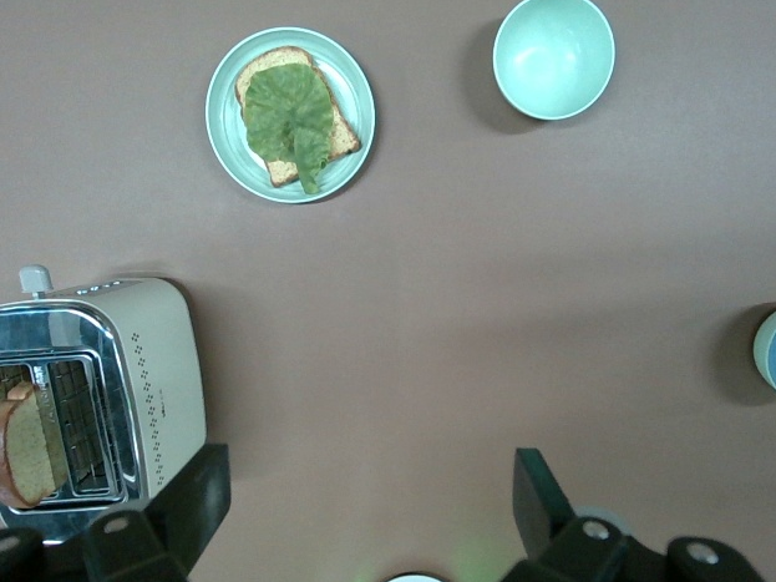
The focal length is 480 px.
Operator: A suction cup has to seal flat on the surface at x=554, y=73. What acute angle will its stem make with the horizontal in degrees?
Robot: 80
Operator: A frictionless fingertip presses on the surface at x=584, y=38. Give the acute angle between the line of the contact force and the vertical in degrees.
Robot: 57
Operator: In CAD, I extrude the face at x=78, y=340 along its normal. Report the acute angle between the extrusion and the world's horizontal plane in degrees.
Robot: 78
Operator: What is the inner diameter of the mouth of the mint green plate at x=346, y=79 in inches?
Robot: 7
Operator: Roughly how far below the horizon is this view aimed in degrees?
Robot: 81
